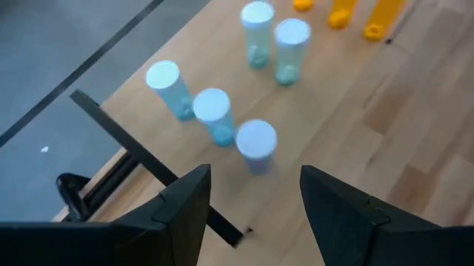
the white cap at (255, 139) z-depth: 0.161 meters
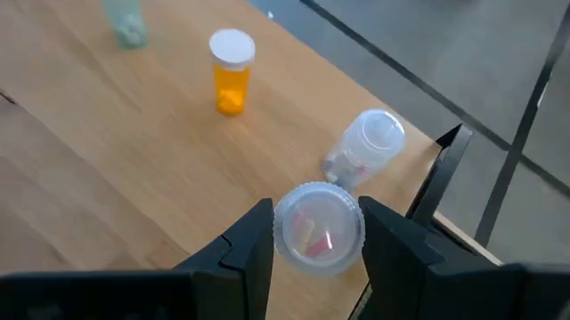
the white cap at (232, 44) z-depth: 0.165 meters
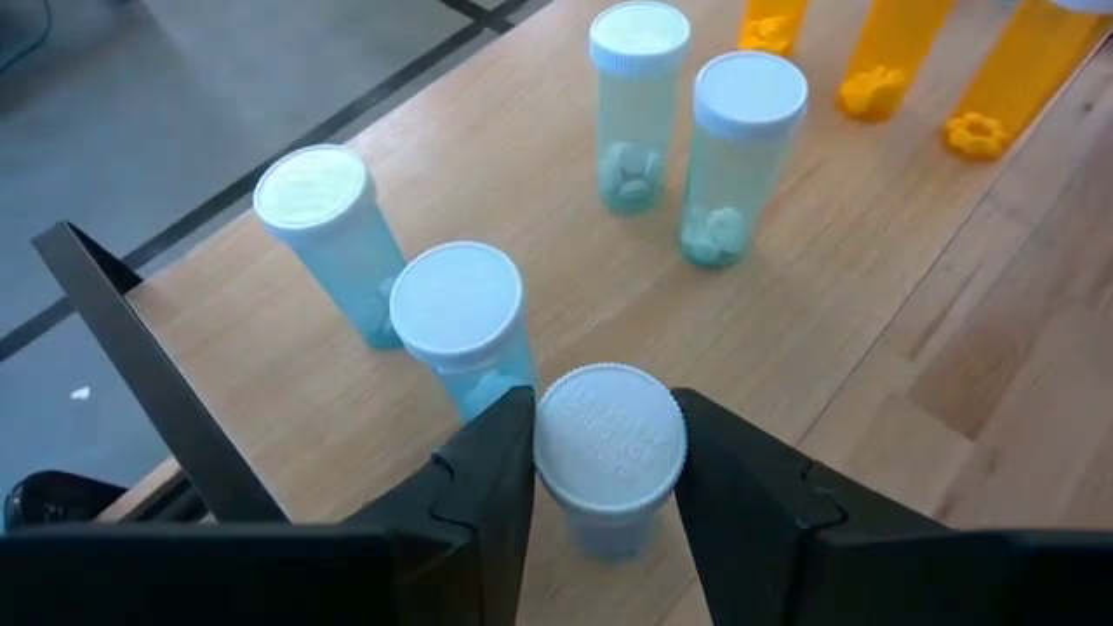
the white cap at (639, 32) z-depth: 0.148 meters
